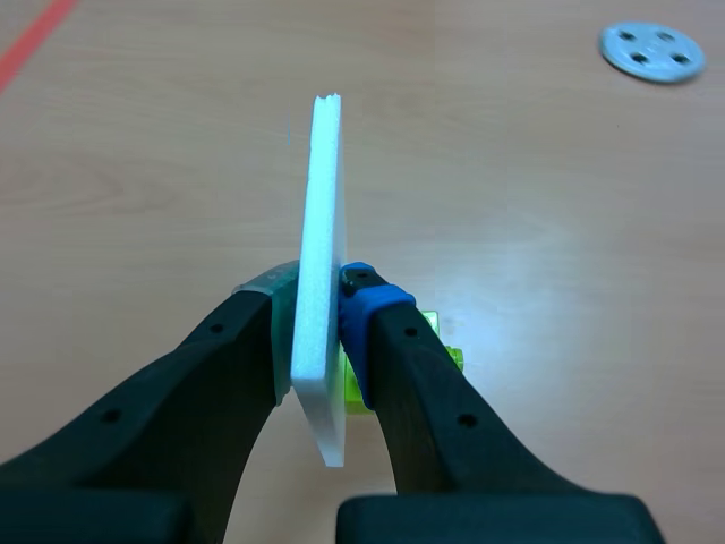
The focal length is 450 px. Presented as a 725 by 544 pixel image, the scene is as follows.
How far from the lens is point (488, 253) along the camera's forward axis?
0.805ft

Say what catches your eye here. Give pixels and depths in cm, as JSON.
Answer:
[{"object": "leaf card", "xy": [320, 227], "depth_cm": 10.0}]

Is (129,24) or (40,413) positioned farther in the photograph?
(129,24)

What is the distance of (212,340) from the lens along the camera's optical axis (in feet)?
0.280

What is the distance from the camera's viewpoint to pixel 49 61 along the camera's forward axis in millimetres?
322

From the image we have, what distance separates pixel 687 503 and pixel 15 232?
354 millimetres

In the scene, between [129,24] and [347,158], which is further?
[129,24]

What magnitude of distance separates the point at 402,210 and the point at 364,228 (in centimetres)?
2.6

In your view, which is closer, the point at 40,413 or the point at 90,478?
the point at 90,478

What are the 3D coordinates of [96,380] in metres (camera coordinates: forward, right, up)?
(0.201, -0.125, -0.051)

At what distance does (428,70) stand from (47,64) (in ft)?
0.923

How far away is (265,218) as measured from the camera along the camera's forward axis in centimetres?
25.3

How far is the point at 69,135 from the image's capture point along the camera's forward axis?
11.12 inches

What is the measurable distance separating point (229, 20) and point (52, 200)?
205mm

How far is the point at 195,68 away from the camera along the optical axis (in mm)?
324

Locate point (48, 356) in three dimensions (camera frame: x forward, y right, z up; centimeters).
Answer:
(20.6, -15.1, -4.1)

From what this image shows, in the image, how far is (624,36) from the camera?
35.0cm

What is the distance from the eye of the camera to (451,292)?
0.231 metres
